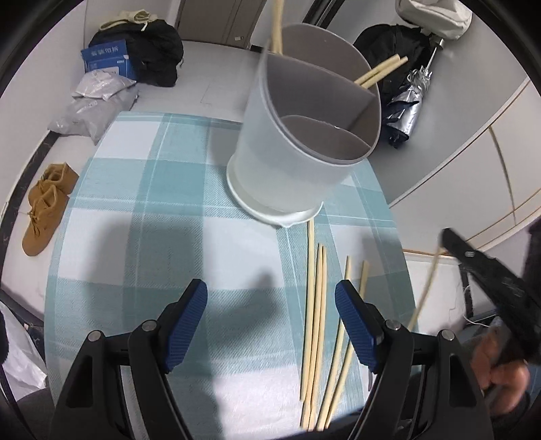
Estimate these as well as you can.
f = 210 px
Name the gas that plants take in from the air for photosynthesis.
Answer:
Carbon dioxide
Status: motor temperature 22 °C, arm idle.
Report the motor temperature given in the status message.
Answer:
22 °C
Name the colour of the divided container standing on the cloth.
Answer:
The container is grey.
What's the range from the camera to the surface at [224, 90], in cm? Answer in JSON.
Answer:
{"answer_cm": 103.9}
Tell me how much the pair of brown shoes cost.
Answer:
Can't tell from the photo.
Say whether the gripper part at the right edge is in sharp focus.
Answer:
No, the gripper part at the right edge looks blurry.
Which one is closer to the lens, the surface at [394, 166] or the checked tablecloth located at [142, 190], in this image? Answer in JSON.
Answer:
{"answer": "checked tablecloth located at [142, 190]"}
What's the z-distance of the divided holder located at [304, 149] from the camera, in cm? Answer in JSON.
Answer:
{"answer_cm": 12.6}
